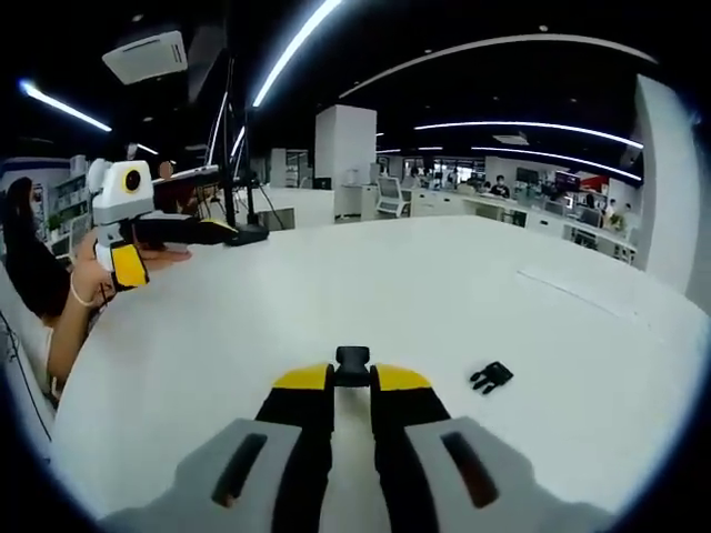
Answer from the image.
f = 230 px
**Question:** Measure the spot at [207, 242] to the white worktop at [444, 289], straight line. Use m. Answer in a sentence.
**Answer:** The estimated distance from the white worktop at [444, 289] to the spot at [207, 242] is 0.293 m.

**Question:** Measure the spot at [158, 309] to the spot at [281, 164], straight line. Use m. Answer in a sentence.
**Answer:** The estimated distance from the spot at [281, 164] to the spot at [158, 309] is 5.627 m.

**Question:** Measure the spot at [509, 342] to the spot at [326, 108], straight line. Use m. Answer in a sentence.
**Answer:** The estimated distance from the spot at [326, 108] to the spot at [509, 342] is 5.952 m.

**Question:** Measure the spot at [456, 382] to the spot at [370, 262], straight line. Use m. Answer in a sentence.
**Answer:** The estimated distance from the spot at [370, 262] to the spot at [456, 382] is 0.240 m.

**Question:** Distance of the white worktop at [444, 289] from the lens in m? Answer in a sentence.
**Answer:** The camera sees the white worktop at [444, 289] at a depth of 0.271 m.

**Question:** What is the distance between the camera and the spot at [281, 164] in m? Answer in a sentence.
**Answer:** The spot at [281, 164] has a depth from the camera of 5.032 m.

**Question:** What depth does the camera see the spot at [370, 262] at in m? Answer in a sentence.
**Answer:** The z-distance from the camera to the spot at [370, 262] is 0.356 m.

